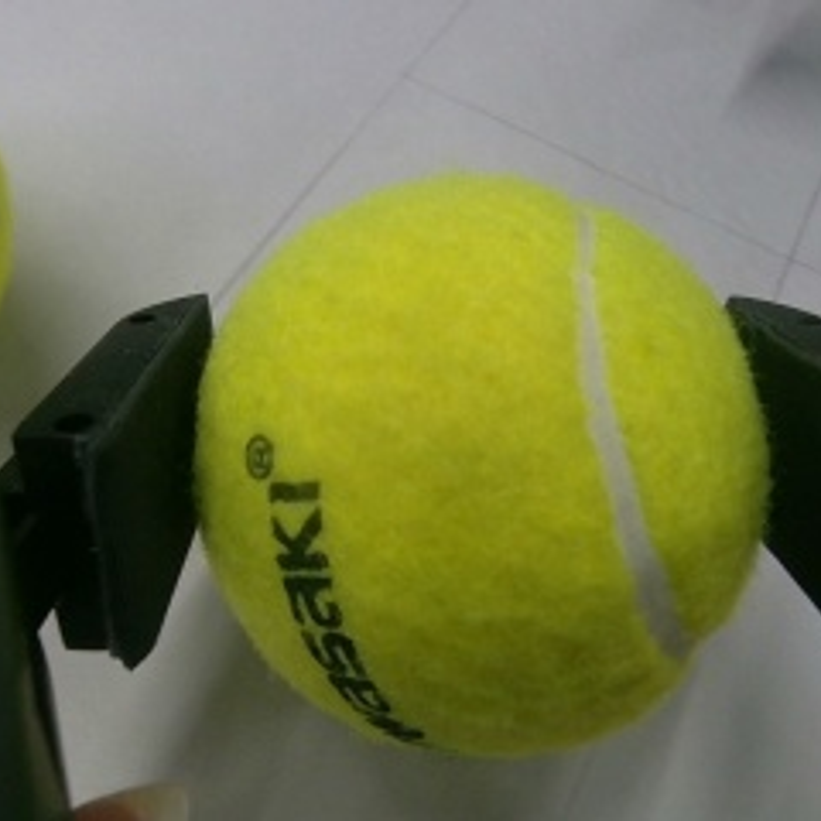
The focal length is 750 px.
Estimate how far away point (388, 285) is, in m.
0.067
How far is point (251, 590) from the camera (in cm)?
7.2
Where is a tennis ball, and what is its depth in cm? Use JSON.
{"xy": [484, 470], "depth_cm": 6.2}
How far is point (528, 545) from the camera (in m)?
0.062
